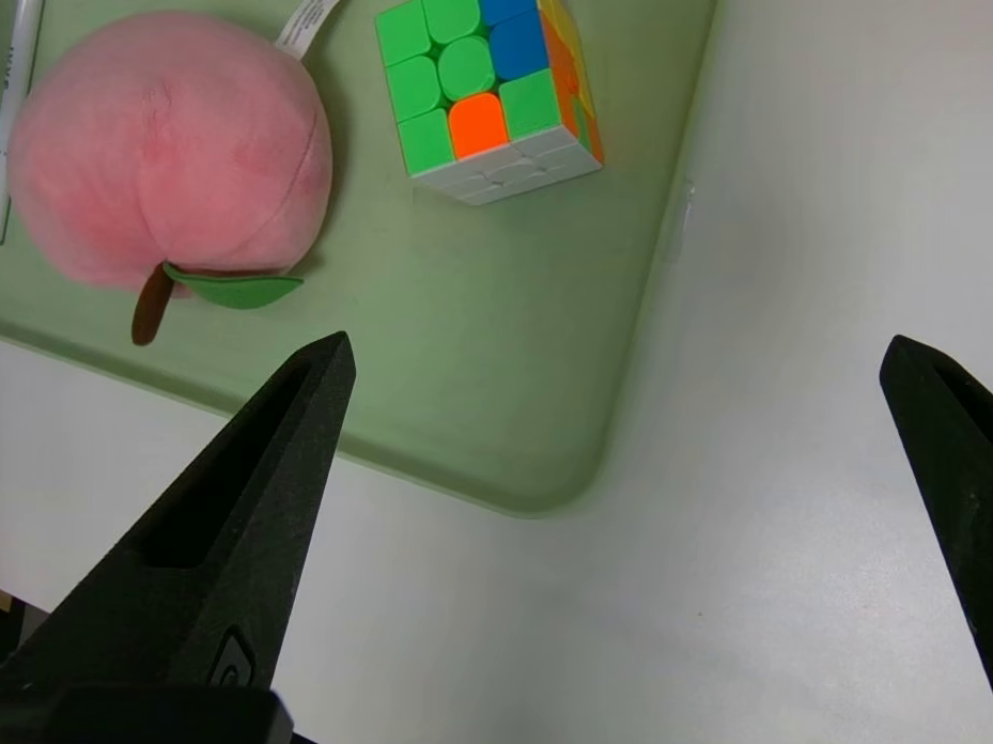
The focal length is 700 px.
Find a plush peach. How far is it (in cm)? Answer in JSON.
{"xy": [171, 135], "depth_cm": 22.4}
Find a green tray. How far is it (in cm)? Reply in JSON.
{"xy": [480, 295], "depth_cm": 28.1}
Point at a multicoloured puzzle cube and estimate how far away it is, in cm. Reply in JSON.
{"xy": [494, 113], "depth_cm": 21.5}
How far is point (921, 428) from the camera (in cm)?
10.3
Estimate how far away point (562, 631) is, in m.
0.281
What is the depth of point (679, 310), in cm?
26.0
